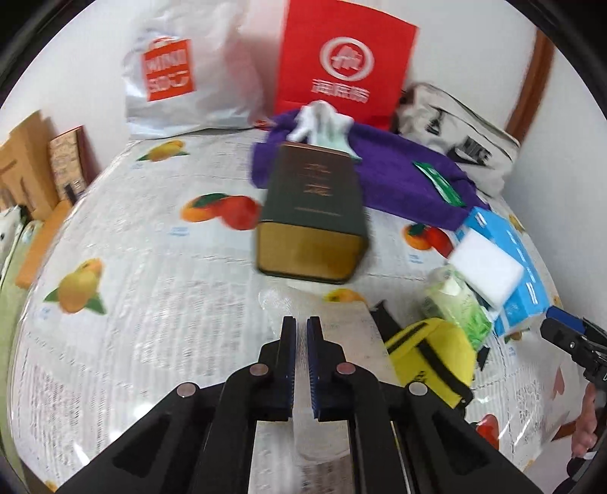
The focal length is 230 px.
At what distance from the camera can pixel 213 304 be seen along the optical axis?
16.8 cm

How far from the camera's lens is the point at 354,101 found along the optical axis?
338 mm

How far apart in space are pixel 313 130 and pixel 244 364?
28.4 centimetres

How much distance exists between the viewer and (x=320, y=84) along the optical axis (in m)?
0.318

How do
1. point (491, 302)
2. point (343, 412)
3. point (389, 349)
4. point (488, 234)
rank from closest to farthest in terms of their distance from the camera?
point (343, 412) → point (389, 349) → point (491, 302) → point (488, 234)

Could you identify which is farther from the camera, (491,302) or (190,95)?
(190,95)

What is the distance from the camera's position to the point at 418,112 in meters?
0.365

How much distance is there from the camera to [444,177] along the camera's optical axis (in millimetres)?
366

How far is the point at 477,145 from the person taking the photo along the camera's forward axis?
1.131 feet

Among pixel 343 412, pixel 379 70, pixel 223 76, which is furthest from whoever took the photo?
pixel 379 70

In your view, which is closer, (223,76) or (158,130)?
(223,76)

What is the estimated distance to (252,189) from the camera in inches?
10.00

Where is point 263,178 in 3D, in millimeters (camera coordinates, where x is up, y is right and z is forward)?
(96, -41, 250)

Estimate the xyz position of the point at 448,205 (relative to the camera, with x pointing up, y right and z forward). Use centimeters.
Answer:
(7.6, 19.1, 25.0)

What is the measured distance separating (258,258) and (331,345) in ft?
0.338

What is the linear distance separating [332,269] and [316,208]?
52 mm

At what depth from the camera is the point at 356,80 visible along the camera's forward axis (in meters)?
0.304

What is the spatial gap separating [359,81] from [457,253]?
0.328 metres

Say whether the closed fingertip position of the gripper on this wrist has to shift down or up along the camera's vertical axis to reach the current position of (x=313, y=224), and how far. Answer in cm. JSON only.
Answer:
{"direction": "up", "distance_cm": 6.0}

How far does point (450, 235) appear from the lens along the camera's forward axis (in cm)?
27.3

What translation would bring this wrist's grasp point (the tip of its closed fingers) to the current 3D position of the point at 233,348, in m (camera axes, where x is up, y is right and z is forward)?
(-0.024, -0.046, 0.020)

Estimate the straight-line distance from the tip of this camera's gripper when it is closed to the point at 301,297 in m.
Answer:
0.039

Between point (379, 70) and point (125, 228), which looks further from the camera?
point (379, 70)

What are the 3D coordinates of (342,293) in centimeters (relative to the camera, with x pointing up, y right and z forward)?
(-2.5, 3.6, 19.3)

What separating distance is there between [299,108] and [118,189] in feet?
1.089

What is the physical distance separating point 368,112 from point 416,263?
0.307m

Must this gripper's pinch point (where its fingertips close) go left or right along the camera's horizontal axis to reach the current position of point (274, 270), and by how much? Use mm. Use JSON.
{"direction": "left", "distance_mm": 21}
